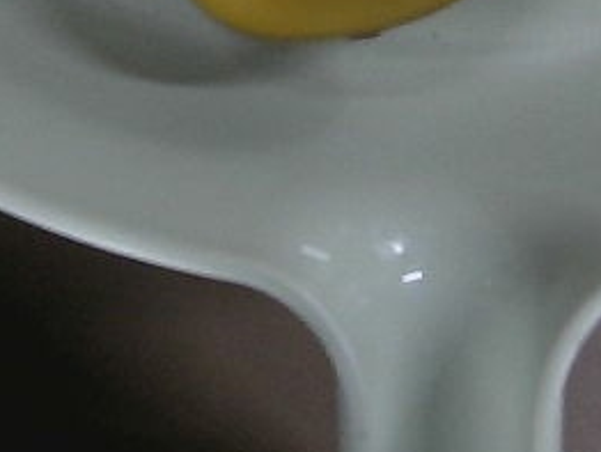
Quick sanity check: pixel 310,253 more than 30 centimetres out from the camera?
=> no
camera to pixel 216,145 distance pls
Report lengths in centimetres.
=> 16.1 centimetres
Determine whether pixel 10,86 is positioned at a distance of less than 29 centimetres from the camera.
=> yes
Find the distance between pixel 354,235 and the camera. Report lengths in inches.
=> 5.9 inches
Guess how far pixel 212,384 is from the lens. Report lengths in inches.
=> 9.9 inches
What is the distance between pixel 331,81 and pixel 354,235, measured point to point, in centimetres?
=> 3.9 centimetres
